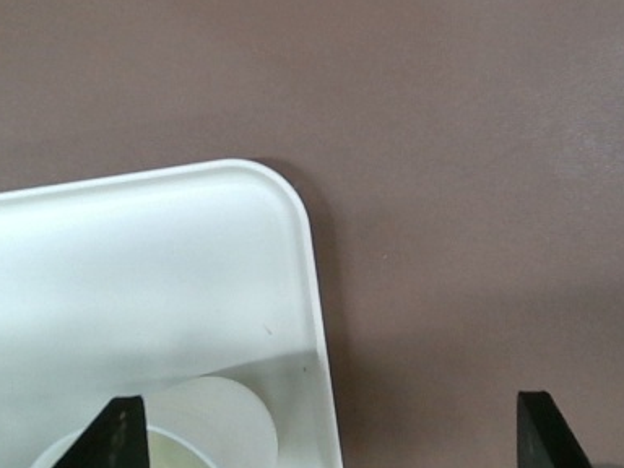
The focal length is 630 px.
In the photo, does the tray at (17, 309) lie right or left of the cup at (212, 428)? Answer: Left.
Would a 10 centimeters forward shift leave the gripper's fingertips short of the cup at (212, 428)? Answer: No.
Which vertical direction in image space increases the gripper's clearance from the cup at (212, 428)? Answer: Up.
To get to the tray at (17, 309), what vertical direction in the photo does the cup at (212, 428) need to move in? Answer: Up.
